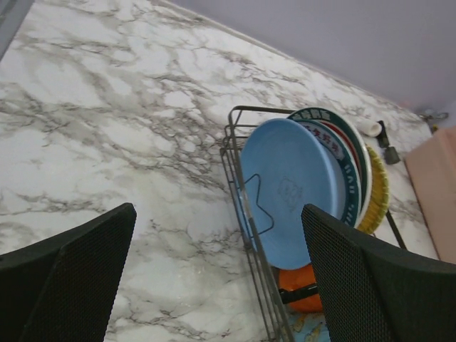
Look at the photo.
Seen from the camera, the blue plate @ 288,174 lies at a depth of 37cm.
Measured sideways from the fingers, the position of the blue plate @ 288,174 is 8cm to the right.
